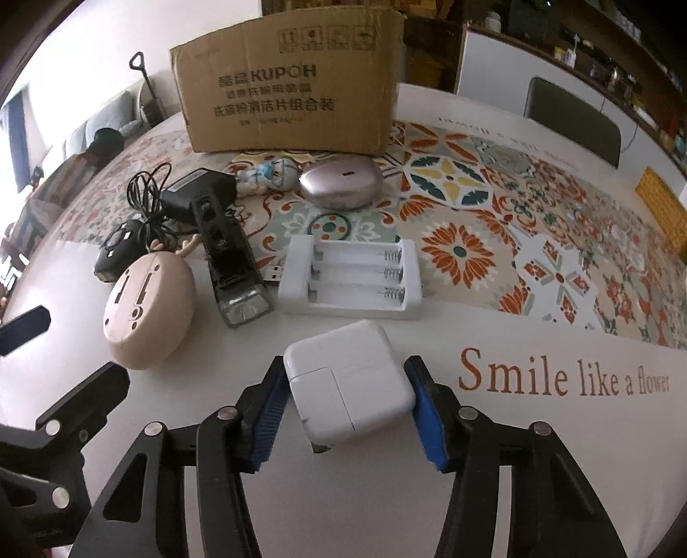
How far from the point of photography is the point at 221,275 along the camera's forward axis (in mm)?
131

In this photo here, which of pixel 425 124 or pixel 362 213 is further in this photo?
pixel 425 124

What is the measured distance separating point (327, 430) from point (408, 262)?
0.317 ft

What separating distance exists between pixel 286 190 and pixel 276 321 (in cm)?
11.6

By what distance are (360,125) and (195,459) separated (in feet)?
0.834

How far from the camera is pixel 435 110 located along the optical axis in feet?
1.158

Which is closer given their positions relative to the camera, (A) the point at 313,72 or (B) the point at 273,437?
(B) the point at 273,437

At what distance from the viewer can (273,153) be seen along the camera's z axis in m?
0.247

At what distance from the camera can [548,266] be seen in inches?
6.47

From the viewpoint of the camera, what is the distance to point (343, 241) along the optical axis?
0.172 meters

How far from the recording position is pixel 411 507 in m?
0.089

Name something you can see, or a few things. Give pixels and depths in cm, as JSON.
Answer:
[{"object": "cardboard box", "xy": [287, 86], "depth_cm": 18.0}, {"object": "white square charger", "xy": [349, 378], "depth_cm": 9.5}, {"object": "white battery holder", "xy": [349, 277], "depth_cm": 14.7}, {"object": "pink round gadget", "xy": [147, 308], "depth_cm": 10.1}]

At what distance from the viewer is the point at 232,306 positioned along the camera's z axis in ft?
0.413

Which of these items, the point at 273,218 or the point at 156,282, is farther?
the point at 273,218

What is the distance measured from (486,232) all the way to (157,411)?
251 millimetres

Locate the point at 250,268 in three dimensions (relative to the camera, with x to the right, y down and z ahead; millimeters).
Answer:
(-52, -15, 135)

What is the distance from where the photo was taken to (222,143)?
0.248 metres

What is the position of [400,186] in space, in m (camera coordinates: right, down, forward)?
(0.045, -0.093, 0.209)
